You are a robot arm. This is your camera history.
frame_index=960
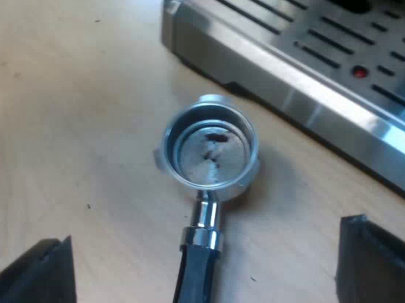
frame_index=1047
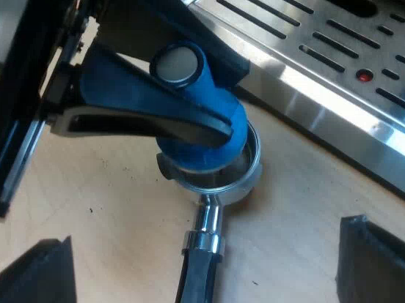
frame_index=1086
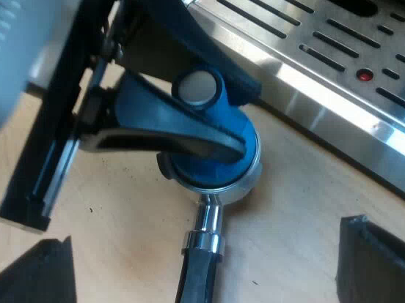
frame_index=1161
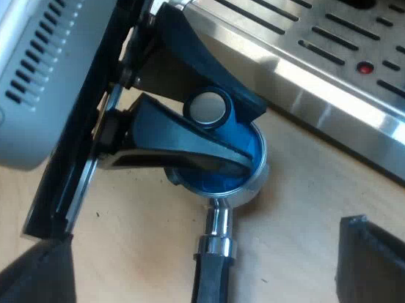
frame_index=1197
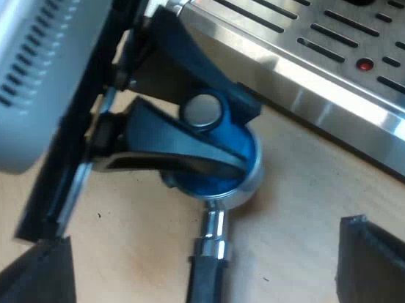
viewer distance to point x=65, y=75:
0.144 meters
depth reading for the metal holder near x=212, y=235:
0.273 meters
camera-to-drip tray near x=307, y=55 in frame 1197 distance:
0.306 meters
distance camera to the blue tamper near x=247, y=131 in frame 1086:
0.252 meters
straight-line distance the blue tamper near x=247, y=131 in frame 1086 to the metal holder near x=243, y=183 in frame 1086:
0.031 meters
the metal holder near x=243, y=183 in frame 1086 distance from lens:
0.261 meters
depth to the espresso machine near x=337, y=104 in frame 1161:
0.290 meters
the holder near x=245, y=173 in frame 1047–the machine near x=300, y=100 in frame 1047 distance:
0.076 meters
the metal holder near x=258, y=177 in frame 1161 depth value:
0.263 meters
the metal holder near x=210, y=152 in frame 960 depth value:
0.292 meters
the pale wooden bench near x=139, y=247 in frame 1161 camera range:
0.313 meters
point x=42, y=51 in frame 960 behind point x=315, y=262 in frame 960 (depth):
0.122 meters
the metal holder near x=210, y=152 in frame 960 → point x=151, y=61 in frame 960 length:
0.140 meters
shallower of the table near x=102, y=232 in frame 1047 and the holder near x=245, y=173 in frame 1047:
the holder
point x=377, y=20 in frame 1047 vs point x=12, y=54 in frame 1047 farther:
point x=377, y=20 in frame 1047
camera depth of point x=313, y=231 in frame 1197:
0.301 meters
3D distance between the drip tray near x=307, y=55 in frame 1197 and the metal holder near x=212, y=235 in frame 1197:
0.137 meters
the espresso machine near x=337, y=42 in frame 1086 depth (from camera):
0.315 meters
